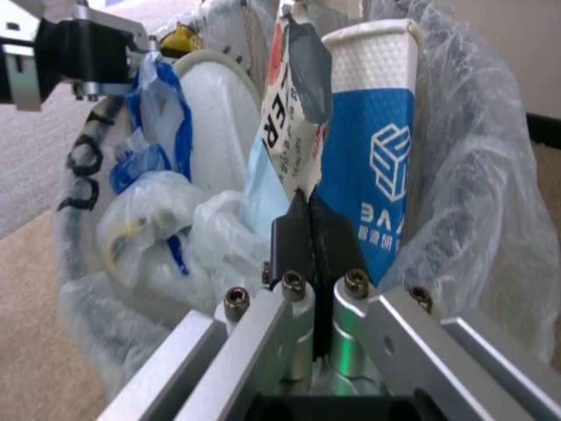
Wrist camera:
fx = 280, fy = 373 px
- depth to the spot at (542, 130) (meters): 0.659
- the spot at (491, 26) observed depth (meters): 0.647
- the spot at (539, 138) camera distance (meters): 0.668
